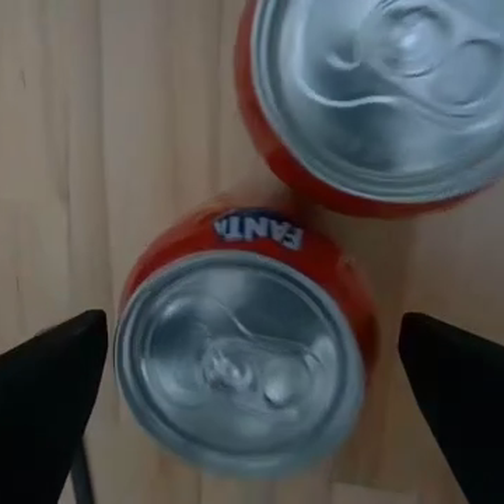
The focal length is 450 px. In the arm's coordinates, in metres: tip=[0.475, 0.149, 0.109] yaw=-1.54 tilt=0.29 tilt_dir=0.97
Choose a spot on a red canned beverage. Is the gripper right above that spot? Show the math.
Red canned beverage: pixel (247, 343)
Spot straight below the gripper: (259, 334)
Gap right in the picture ≈ 0.000 m
Gap up in the picture ≈ 0.005 m
Picture right, in the arm's axes = (cos(yaw), sin(yaw)) = (cos(-1.54), sin(-1.54)) = (0.031, -1.000)
Picture up, in the arm's axes = (-sin(yaw), cos(yaw)) = (1.000, 0.031)
Move = gap right × picture right + gap up × picture up = 0.000 × (0.031, -1.000) + 0.005 × (1.000, 0.031) = (0.005, 0.000) m
Goal = tip + move = (0.475, 0.149) + (0.005, 0.000) = (0.480, 0.149) m
Distance to move = √(0.005² + 0.000²) = 0.005 m
Lined up (within 0.02 m)? 0.005 < 0.02, so yes
